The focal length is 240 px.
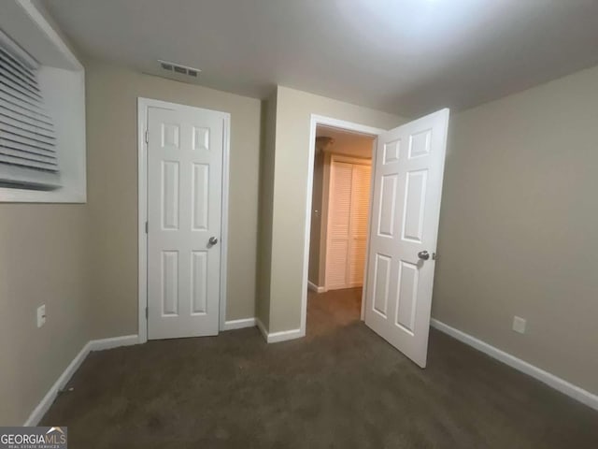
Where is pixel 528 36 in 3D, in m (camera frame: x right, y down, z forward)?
(1.29, -1.06, 1.33)

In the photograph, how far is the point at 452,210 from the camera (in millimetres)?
2453

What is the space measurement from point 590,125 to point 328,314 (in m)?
2.65

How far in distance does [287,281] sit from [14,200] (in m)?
1.75

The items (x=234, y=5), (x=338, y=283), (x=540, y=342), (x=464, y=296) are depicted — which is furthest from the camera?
(x=338, y=283)

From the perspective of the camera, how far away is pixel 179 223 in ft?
6.79

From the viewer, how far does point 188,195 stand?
2.06 metres

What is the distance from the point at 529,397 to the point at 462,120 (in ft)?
7.75

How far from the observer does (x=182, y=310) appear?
2.12m

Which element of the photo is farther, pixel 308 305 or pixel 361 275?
pixel 361 275

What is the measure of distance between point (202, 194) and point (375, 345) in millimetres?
2081

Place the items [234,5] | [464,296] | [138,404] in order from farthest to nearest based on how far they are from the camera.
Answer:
1. [464,296]
2. [138,404]
3. [234,5]

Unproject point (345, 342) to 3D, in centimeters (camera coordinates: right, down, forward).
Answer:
(43, 110, 219)

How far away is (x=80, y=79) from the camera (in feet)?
5.45

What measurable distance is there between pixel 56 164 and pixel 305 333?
238 cm

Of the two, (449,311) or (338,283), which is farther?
(338,283)

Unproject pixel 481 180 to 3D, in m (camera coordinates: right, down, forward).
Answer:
(1.71, -0.42, 2.22)

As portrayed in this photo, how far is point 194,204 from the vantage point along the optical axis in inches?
82.5

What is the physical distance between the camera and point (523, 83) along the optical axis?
1835 millimetres

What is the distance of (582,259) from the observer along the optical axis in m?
1.63

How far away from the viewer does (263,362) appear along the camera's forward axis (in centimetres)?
188

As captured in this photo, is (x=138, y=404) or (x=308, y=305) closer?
(x=138, y=404)

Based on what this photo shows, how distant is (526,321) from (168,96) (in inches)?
135
